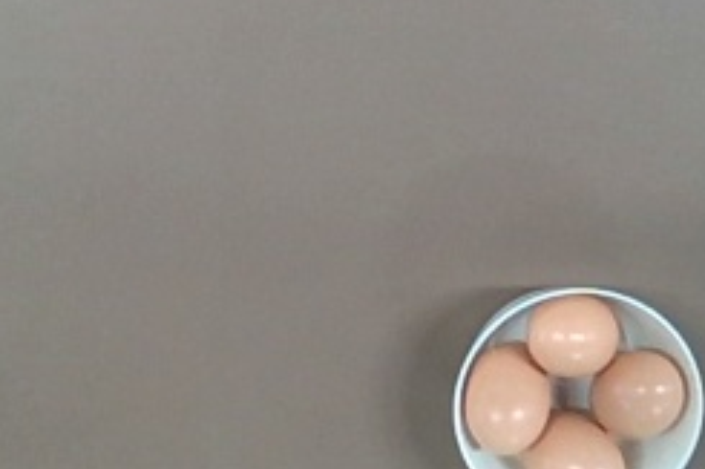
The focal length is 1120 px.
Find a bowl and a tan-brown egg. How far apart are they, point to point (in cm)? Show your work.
Bowl: pixel (651, 461), depth: about 54.0 cm
Tan-brown egg: pixel (640, 395), depth: about 52.5 cm
Gap across the image: about 3.7 cm
Depth gap = 54.0 - 52.5 = 1.5 cm
Total distance = sqrt(gap across the image^2 + depth gap^2) = sqrt(3.7^2 + 1.5^2) = 4.0 cm
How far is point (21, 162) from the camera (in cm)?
56.4
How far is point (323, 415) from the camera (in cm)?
57.9
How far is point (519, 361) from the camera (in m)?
0.535
